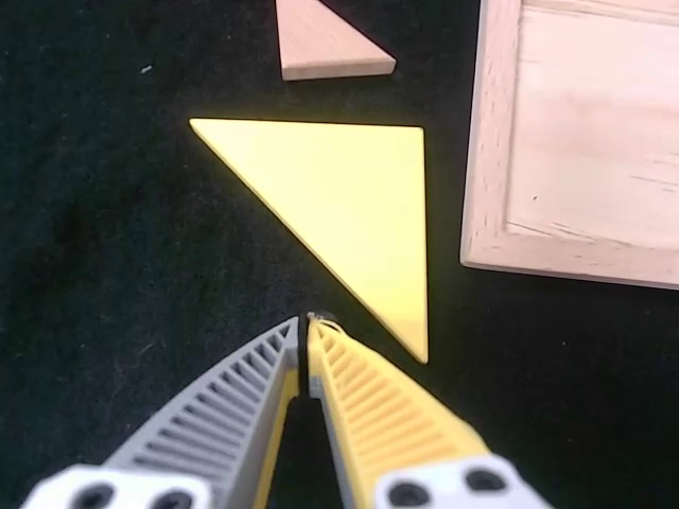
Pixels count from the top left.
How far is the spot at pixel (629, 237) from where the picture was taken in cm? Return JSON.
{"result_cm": 14.2}
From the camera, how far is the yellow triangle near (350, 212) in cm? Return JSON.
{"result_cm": 14.1}
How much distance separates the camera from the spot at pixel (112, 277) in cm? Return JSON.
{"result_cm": 13.9}
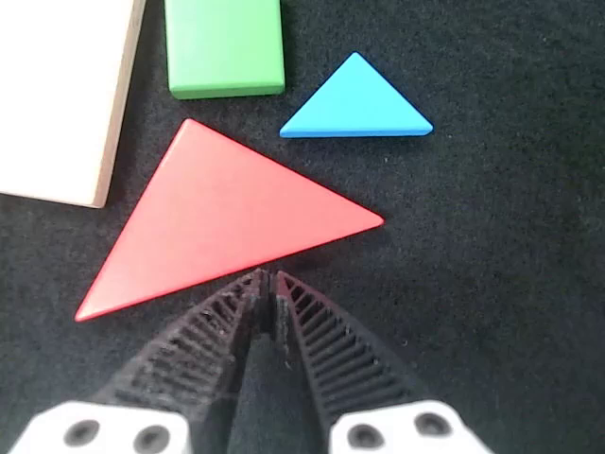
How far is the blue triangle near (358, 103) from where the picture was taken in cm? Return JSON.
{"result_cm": 13.1}
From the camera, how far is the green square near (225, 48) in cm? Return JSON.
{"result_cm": 13.1}
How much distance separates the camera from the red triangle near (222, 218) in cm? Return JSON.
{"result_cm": 12.9}
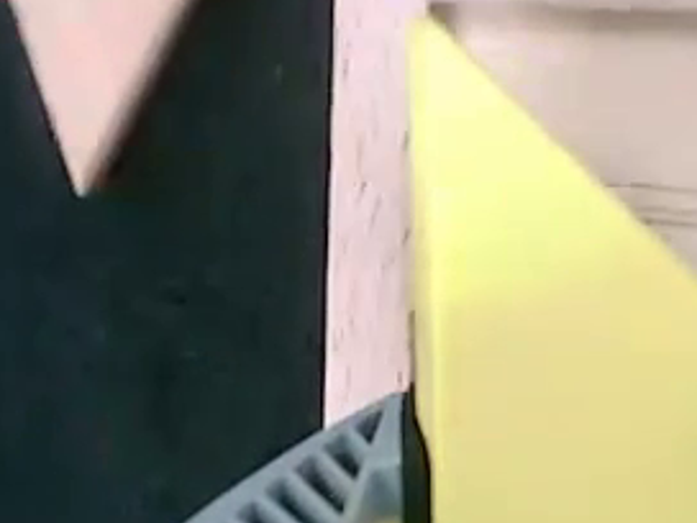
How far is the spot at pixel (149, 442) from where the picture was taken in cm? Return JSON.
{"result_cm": 14.2}
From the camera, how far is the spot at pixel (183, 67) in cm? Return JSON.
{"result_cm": 13.5}
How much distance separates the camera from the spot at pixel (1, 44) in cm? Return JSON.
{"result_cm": 13.6}
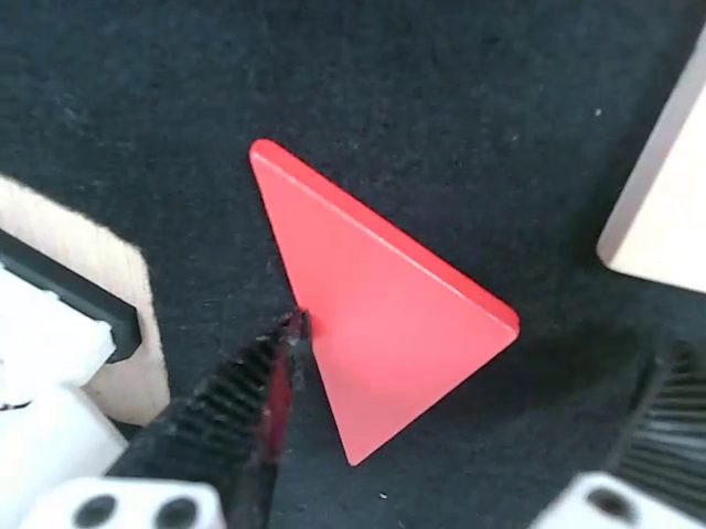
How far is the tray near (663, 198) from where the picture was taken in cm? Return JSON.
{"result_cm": 9.2}
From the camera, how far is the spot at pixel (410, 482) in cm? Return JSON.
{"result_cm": 15.5}
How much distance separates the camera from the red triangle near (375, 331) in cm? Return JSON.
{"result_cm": 12.1}
